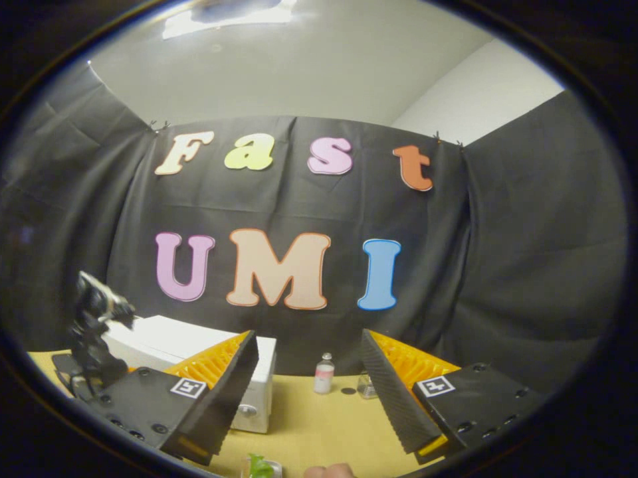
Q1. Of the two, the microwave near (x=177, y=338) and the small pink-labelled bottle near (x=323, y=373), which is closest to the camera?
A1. the microwave

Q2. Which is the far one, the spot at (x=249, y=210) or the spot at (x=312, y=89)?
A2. the spot at (x=312, y=89)

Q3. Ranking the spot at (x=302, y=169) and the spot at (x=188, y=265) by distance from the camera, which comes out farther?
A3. the spot at (x=302, y=169)

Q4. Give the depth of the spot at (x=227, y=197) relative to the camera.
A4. 814 mm

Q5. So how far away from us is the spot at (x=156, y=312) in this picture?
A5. 680 mm

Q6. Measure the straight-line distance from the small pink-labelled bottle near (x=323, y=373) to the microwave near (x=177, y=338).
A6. 478 mm

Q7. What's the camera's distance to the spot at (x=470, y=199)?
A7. 887 mm

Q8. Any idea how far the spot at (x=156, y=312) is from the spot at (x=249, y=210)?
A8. 675 mm

